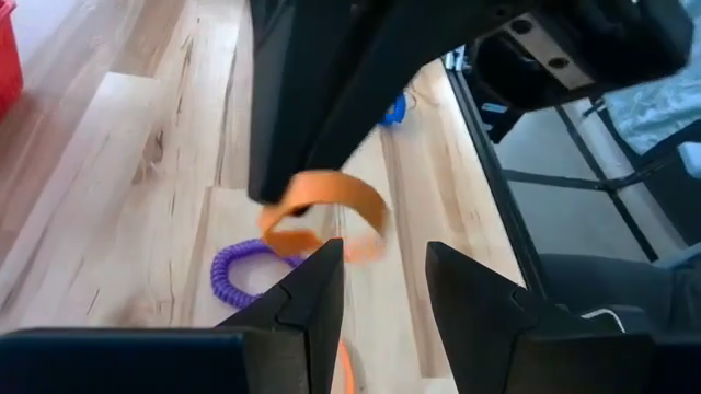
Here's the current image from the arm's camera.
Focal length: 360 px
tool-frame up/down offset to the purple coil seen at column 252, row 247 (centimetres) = down 5
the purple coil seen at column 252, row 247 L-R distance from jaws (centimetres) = left 7
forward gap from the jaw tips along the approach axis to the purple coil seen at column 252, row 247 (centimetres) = 10
